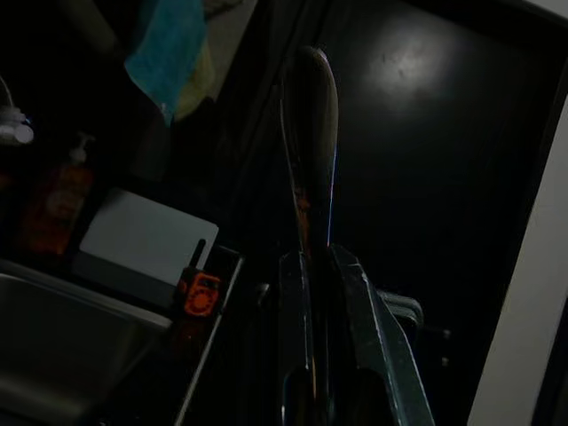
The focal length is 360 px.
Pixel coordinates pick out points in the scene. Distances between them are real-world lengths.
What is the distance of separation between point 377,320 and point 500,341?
1.113 meters

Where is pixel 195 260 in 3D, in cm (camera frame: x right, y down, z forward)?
(-23.1, 12.8, 89.7)

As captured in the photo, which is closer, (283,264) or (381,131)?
(283,264)

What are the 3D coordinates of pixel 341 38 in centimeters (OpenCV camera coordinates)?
(14.9, -48.1, 101.4)

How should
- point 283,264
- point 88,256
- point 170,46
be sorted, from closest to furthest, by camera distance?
point 283,264, point 170,46, point 88,256

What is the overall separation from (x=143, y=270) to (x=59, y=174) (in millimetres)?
284

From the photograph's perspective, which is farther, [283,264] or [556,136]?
[556,136]

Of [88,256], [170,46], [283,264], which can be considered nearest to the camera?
[283,264]

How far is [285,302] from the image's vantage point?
79 millimetres

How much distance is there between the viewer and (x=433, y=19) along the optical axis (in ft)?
3.402

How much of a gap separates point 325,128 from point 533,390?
1189mm

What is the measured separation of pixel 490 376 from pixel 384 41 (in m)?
0.970

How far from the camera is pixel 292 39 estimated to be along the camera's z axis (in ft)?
3.281

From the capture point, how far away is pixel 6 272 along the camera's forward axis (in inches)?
25.21

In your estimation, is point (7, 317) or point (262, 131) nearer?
point (7, 317)

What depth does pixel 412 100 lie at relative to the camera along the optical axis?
100.7 centimetres

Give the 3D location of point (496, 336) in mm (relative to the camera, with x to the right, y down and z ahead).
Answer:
(563, 346, 965)

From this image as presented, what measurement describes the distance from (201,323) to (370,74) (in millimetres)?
783

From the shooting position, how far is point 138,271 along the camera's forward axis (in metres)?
0.865

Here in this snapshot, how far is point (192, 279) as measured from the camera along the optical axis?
2.336ft

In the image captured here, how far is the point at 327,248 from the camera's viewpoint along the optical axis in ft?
0.329

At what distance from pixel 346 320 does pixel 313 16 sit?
1.093 m

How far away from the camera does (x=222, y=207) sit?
0.942 m
